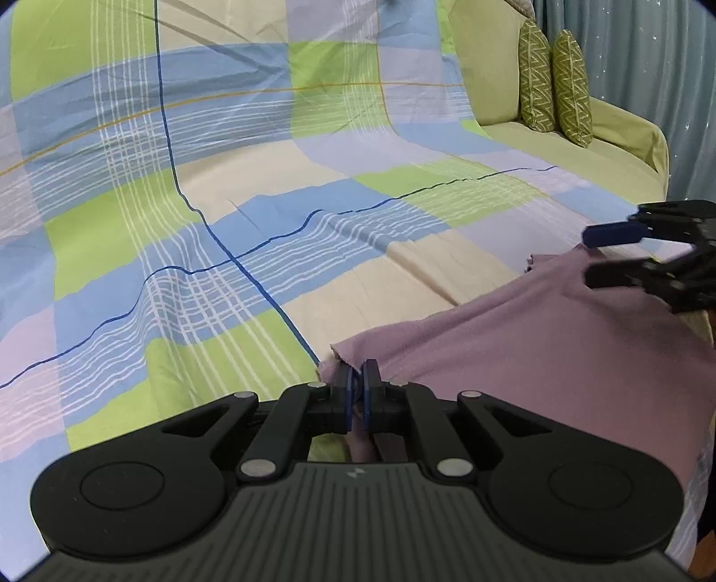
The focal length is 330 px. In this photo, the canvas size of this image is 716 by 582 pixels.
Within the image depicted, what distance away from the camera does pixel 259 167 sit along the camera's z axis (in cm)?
37.5

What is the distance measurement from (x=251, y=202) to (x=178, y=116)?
152 mm

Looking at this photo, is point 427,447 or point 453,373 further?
point 453,373

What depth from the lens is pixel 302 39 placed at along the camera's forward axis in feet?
1.14

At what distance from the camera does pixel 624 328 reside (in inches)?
6.52

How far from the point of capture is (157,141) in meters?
0.30

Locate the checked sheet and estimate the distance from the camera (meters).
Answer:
[223, 224], 0.282 meters

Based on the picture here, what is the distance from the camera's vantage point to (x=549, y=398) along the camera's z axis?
0.14m

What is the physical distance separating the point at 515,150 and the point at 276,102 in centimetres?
38.7

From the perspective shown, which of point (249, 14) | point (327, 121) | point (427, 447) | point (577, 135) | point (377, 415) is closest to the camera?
point (427, 447)

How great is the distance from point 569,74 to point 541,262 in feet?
2.93

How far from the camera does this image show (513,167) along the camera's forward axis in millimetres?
403

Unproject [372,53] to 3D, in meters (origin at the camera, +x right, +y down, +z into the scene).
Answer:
(0.020, -0.379, 0.431)

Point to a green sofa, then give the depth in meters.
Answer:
(559,147), 0.689 meters

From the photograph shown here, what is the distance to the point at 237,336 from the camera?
179mm

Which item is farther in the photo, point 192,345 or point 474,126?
point 474,126

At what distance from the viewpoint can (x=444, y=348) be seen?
0.546 feet

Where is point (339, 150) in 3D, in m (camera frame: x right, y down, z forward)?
(-0.028, -0.191, 0.421)

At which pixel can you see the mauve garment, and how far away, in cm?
[537,358], 16.1 cm

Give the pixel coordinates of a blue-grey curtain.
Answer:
[648, 66]

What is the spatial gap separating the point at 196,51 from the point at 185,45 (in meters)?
0.02
